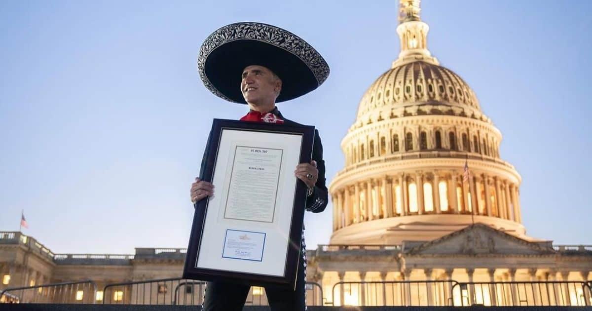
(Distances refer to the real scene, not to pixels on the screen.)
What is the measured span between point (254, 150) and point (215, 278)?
50.6 inches

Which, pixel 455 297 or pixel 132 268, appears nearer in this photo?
pixel 455 297

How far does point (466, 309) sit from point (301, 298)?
1025 cm

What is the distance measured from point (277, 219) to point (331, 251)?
202 feet

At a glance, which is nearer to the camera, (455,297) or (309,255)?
(455,297)

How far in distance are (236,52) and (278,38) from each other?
57cm

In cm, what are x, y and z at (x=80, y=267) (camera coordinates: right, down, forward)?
(-2244, 1164, 7044)

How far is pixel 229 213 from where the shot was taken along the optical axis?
6.11 metres

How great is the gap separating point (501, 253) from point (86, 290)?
3993 cm

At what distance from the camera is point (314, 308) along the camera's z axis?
16.0 metres

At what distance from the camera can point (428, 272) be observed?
6444cm

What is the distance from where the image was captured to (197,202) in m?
6.18

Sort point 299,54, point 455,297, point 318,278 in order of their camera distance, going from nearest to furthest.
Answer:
1. point 299,54
2. point 455,297
3. point 318,278

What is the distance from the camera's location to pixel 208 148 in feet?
21.4

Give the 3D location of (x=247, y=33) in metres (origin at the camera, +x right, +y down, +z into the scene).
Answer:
(-0.48, -1.21, 6.72)

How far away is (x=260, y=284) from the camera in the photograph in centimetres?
576

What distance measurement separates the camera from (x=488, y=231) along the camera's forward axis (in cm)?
6619

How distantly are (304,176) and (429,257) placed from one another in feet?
200

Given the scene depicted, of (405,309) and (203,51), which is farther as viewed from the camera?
(405,309)

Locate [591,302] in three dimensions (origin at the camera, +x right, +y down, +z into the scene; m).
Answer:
(12.11, 6.03, 27.69)

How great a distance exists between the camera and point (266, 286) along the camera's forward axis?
582cm

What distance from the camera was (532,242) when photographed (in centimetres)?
6619

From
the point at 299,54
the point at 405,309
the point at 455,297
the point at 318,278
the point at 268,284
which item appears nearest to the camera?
the point at 268,284
